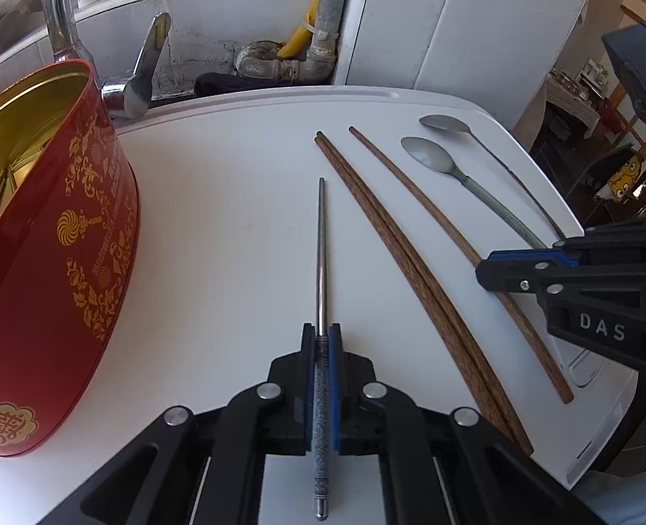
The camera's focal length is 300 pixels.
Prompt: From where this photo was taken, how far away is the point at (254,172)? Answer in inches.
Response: 7.1in, roughly.

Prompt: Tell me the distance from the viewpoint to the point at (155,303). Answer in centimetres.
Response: About 12.8cm.

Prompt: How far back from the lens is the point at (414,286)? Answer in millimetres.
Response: Roughly 149mm.

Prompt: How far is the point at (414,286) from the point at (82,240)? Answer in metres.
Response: Roughly 0.158m.

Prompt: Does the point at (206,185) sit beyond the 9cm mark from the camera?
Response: Yes.

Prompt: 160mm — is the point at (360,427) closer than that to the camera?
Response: Yes.

